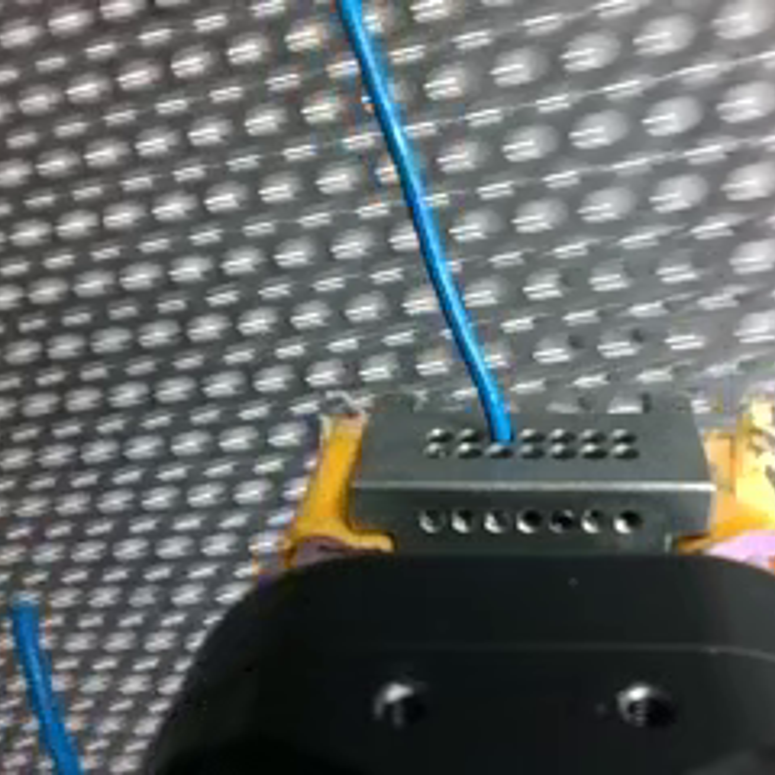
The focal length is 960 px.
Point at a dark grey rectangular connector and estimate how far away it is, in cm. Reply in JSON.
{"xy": [599, 485], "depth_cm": 11.0}
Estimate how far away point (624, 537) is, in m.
0.113
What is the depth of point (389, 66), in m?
0.276
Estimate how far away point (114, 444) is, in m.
0.355
